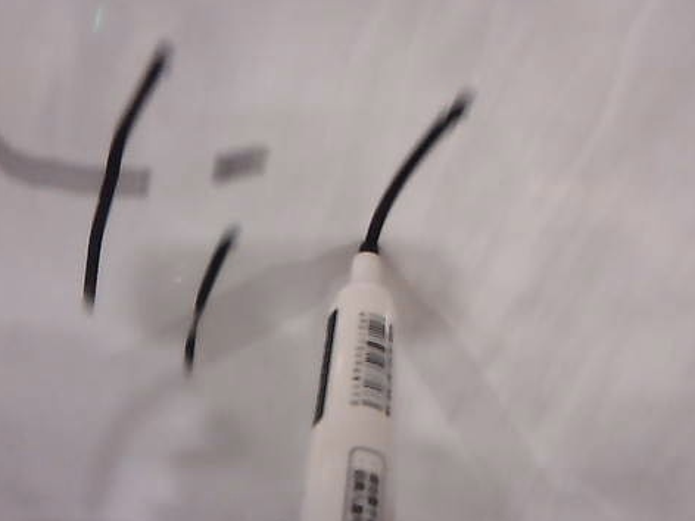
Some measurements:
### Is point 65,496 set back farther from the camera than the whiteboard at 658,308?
yes

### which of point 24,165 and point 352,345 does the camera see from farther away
Point 24,165 is the more distant one.

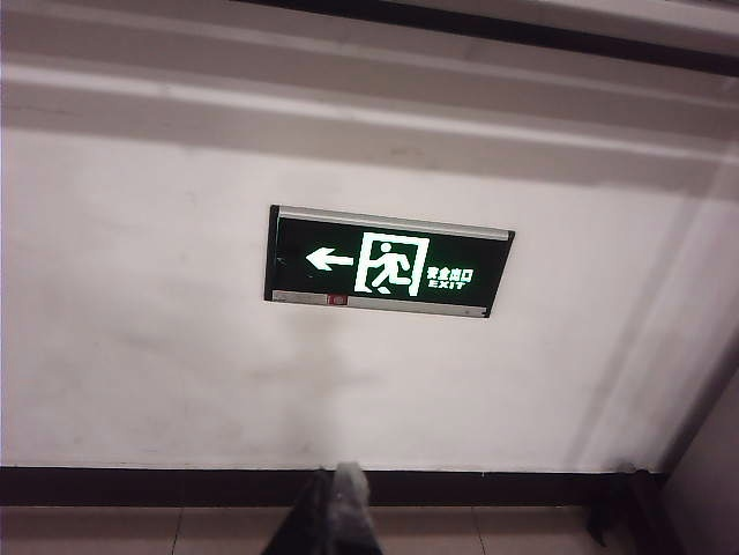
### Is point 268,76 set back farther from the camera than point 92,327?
no

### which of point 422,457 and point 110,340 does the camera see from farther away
Point 422,457 is the more distant one.

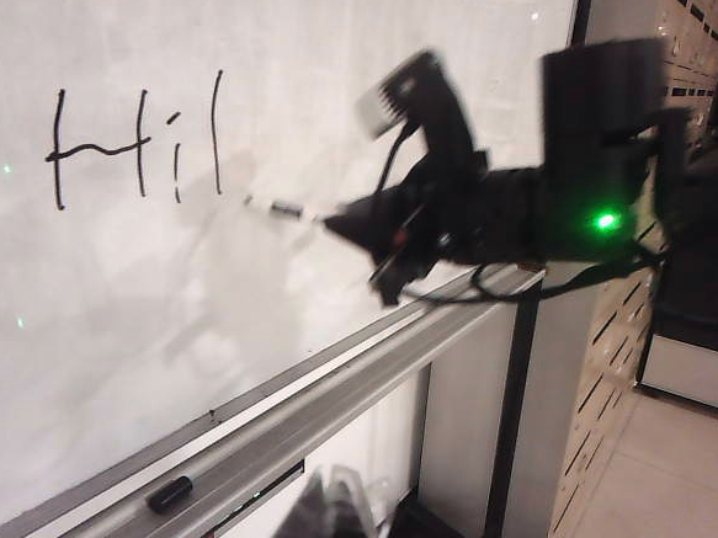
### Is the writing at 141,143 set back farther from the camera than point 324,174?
no

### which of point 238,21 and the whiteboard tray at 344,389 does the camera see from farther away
The whiteboard tray at 344,389 is the more distant one.

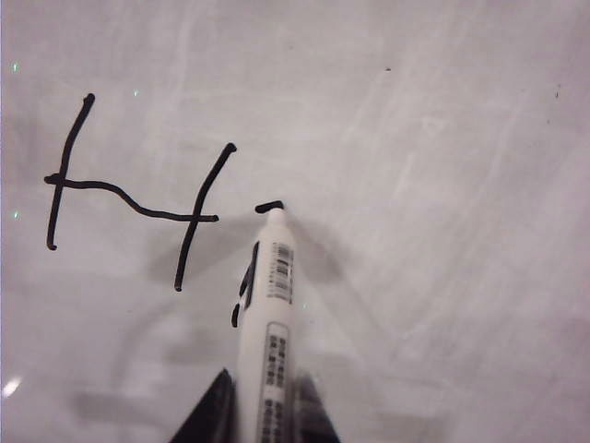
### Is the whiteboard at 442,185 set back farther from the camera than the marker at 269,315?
yes

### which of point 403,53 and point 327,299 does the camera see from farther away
Point 327,299 is the more distant one.

